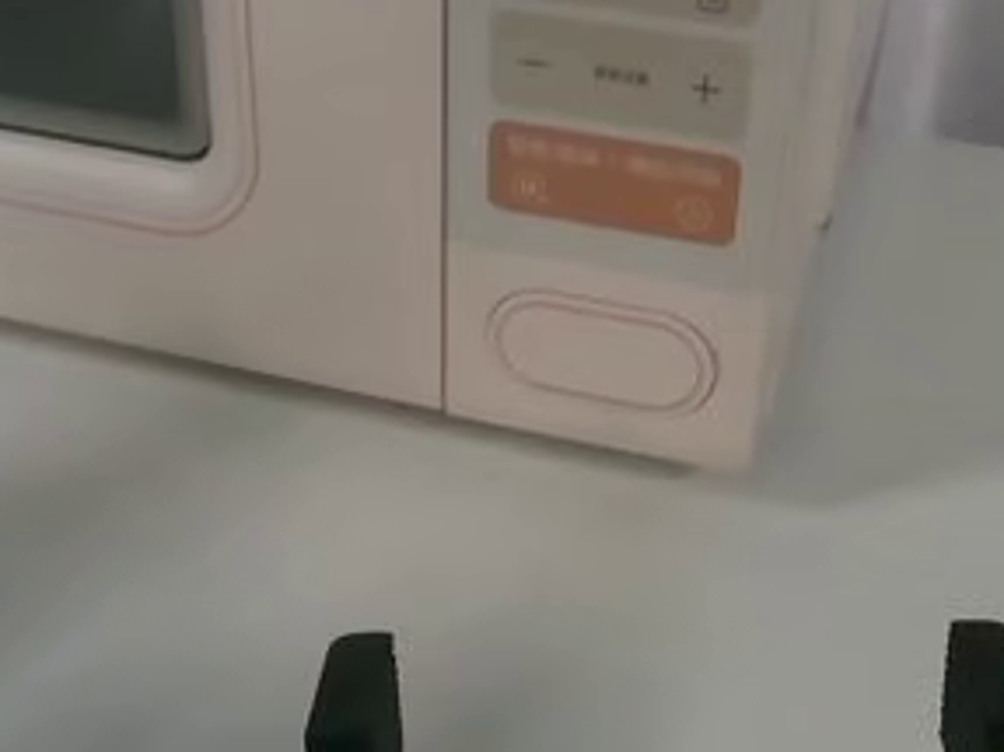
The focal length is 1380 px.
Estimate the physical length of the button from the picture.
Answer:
about 5.7 centimetres
